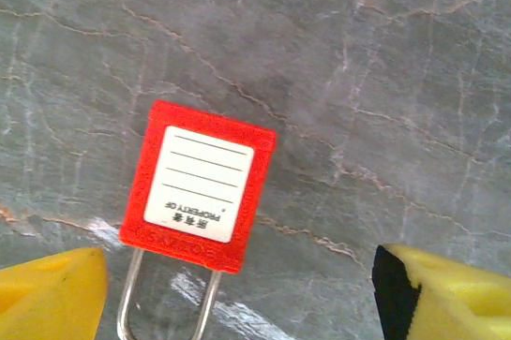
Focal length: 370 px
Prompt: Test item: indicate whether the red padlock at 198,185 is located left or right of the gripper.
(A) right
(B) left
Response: B

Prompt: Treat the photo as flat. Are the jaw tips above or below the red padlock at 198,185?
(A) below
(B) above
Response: A

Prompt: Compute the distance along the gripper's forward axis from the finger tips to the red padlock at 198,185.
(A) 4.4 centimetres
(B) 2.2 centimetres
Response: B

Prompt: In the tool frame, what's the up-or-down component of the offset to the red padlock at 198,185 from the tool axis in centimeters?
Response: 0.9 centimetres up

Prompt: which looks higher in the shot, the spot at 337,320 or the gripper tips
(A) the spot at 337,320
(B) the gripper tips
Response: B

